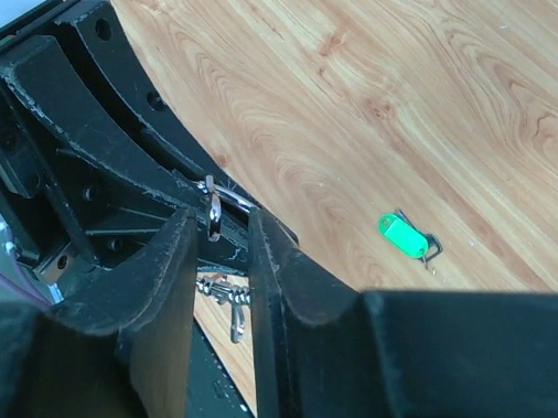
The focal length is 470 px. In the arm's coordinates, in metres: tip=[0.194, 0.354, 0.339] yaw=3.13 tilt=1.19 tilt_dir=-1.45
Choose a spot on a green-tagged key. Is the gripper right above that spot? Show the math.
Green-tagged key: at (405, 235)
Going straight down, the gripper lands at: (228, 231)
Gap right in the picture ≈ 0.068 m
Gap up in the picture ≈ 0.034 m
Picture right, in the arm's axes = (cos(yaw), sin(yaw)) = (cos(3.13), sin(3.13)) = (-1.000, 0.012)
Picture up, in the arm's axes = (-sin(yaw), cos(yaw)) = (-0.012, -1.000)
Move = gap right * picture right + gap up * picture up = 0.068 * (-1.000, 0.012) + 0.034 * (-0.012, -1.000) = (-0.068, -0.033) m
Goal = tip + move = (0.194, 0.354) + (-0.068, -0.033) = (0.126, 0.321) m
Distance to move = sqrt((-0.068)^2 + (-0.033)^2) = 0.076 m
Lined up (within 0.02 m)? 0.076 >= 0.02, so no
